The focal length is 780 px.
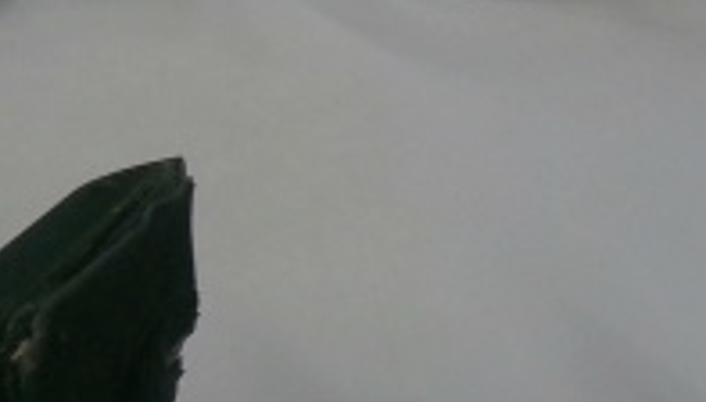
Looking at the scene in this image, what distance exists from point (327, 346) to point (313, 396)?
0.58 inches

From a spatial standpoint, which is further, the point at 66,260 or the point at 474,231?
the point at 474,231

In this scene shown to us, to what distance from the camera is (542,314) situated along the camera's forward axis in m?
0.202

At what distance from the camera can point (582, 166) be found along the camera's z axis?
9.66 inches

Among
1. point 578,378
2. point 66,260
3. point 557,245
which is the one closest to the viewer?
point 66,260

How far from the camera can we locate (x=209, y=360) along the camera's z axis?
19.7 cm

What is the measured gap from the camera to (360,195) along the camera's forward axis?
0.783 feet

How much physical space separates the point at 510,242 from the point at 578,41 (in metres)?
0.120

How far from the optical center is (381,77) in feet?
0.942

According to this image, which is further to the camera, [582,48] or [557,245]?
[582,48]

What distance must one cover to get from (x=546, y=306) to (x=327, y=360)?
5.9cm

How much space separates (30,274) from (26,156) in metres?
0.205

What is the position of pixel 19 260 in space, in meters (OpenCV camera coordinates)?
(-0.029, 0.005, 0.072)

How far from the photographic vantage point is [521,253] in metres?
0.218

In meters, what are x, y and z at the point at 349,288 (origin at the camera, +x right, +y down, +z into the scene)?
(0.000, 0.023, 0.212)

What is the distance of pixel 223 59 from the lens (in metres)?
0.298

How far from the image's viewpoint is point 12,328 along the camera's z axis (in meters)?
0.064

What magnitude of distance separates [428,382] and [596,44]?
0.172 meters

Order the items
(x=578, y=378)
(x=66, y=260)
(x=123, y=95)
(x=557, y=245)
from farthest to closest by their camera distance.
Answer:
1. (x=123, y=95)
2. (x=557, y=245)
3. (x=578, y=378)
4. (x=66, y=260)

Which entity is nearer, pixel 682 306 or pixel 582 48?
pixel 682 306

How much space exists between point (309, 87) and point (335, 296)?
0.099 metres

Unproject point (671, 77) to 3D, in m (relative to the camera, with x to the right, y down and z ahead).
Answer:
(0.121, -0.047, 0.282)

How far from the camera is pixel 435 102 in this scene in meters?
0.273
